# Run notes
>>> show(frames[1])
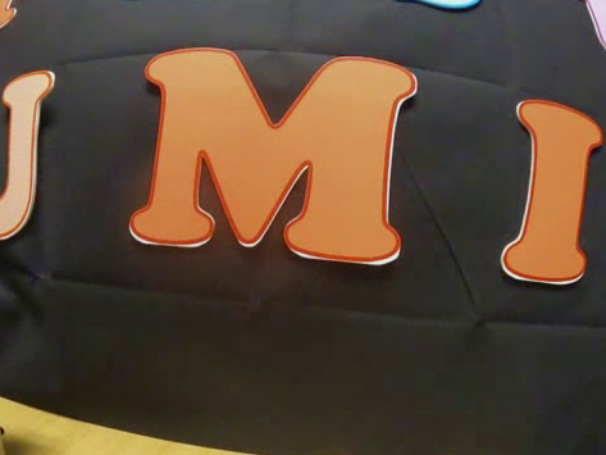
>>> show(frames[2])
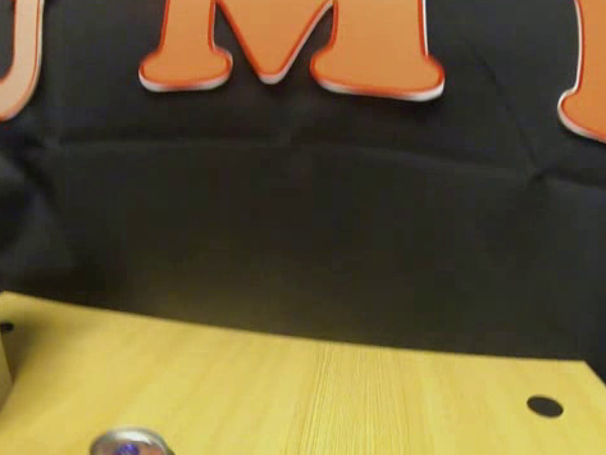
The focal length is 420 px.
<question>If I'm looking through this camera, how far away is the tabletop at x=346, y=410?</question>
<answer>Around 43.6 centimeters.</answer>
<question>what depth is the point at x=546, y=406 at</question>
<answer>Around 44.9 centimeters.</answer>
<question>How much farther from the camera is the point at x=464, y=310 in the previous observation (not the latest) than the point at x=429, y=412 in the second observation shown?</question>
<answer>12.0 centimeters.</answer>
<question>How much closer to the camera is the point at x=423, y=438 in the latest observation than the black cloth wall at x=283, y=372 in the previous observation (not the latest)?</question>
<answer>18.1 centimeters.</answer>
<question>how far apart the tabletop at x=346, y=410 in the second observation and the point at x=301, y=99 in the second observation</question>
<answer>Around 43.1 centimeters.</answer>
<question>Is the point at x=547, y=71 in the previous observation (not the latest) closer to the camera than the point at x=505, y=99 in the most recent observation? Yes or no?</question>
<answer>No.</answer>
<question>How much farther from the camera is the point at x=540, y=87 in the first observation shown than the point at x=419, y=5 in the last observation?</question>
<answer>11.4 centimeters.</answer>
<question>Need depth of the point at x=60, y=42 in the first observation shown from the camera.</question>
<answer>Around 53.7 centimeters.</answer>
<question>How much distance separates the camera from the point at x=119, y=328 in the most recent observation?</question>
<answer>Around 57.5 centimeters.</answer>
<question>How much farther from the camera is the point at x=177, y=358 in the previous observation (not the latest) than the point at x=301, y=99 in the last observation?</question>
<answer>8.1 centimeters.</answer>
